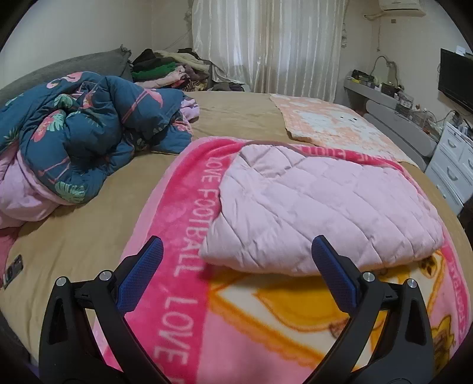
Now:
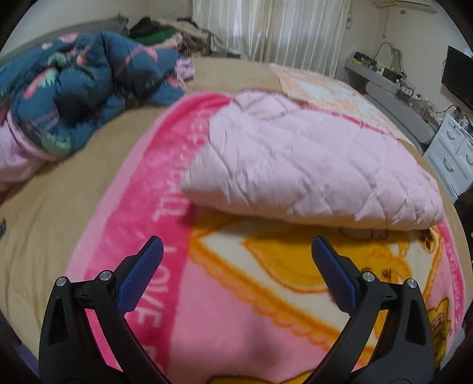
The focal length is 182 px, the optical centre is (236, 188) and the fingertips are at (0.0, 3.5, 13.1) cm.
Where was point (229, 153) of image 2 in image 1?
[240, 225]
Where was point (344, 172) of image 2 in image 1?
[343, 230]
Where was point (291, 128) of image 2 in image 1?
[296, 187]
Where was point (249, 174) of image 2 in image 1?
[258, 243]
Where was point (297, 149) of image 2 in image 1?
[301, 214]
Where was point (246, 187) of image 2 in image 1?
[256, 255]
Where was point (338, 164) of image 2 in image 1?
[338, 223]
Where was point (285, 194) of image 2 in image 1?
[289, 258]
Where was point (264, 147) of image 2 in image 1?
[270, 213]
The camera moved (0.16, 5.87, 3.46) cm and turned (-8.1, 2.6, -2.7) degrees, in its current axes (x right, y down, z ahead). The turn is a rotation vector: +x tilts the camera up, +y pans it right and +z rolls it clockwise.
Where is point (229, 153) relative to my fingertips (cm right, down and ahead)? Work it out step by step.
Same point in image 1: (240, 225)
Lens distortion: small
With the camera's turn undone = (240, 225) rotated by (8.1, -2.6, 2.7) degrees = (231, 199)
Shift in y = 199 - 153 = 46 px
Pixels from centre = 199 - 188 = 11 px
Depth = (focal length * move down - pixels from centre * move ahead) / shift = (182 * 5.87 - 11 * 3.46) / 46 = (1068.34 - 38.06) / 46 = 1030.28 / 46 = 22.4 cm
Right of the camera = (x - centre x) * depth / focal length = (229 - 236) * 22.4 / 182 = -0.9 cm
Down from the camera = (y - centre y) * depth / focal length = (153 - 188) * 22.4 / 182 = -4.3 cm
From the fingertips = (right, down, depth) - fingertips = (-0.9, -4.3, 22.4) - (0.0, 3.5, 13.1) = (-0.9, -7.8, 9.3) cm
Between the fingers? no
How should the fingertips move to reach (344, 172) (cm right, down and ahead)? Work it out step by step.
Same point in image 1: (343, 230)
Lens distortion: too large to triangulate
Depth by eye ~ 21.4 cm
Right of the camera ~ 14.6 cm
Down from the camera ~ -2.1 cm
From the fingertips = (right, down, depth) - fingertips = (14.6, -2.1, 21.4) - (0.0, 3.5, 13.1) = (14.6, -5.6, 8.3) cm
Between the fingers? no
